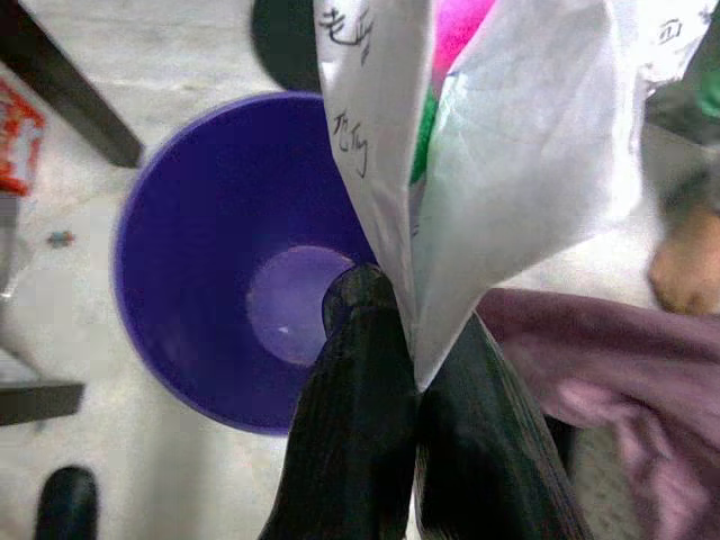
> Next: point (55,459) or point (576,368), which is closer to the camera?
point (576,368)
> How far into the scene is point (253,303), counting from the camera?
around 61.9 centimeters
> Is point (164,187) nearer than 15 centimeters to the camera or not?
nope
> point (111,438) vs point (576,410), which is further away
point (111,438)
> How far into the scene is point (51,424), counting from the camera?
around 59.7 centimeters
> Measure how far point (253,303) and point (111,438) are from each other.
around 24.9 centimeters
